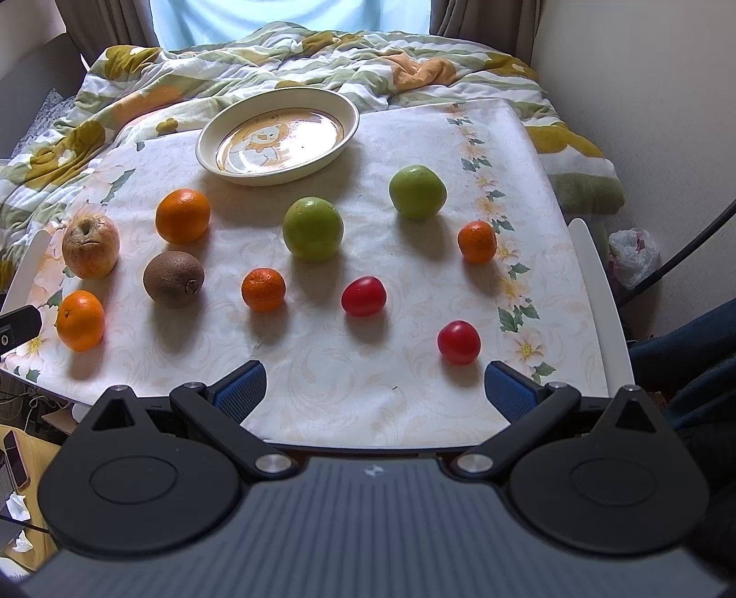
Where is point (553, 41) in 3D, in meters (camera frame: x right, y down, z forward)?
(0.654, -0.873, 0.882)

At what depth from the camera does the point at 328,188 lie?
1.125 feet

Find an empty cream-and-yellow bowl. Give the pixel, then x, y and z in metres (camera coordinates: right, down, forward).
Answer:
(349,110), at (-0.028, -0.208, 0.378)

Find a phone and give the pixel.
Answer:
[16,460]

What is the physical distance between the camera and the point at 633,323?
2.263 ft

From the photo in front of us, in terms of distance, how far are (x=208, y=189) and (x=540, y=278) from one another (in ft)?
1.17

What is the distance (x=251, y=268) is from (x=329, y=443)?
0.17m

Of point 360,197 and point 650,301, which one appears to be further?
point 650,301

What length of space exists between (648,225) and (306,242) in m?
0.81

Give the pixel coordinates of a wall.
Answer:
(644,92)

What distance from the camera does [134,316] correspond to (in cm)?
26.4

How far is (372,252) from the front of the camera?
301 mm

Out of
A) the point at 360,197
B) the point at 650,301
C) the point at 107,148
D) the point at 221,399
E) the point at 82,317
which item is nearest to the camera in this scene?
the point at 221,399

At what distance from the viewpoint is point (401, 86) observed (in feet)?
2.62

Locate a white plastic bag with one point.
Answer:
[633,255]

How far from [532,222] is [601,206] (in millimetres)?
343

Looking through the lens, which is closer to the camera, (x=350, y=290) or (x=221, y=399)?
(x=221, y=399)

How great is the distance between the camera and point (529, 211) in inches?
12.83

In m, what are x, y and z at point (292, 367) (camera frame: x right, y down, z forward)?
(-0.059, 0.063, 0.245)

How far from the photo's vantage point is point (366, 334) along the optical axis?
10.26 inches

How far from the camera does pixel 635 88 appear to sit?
56.1cm
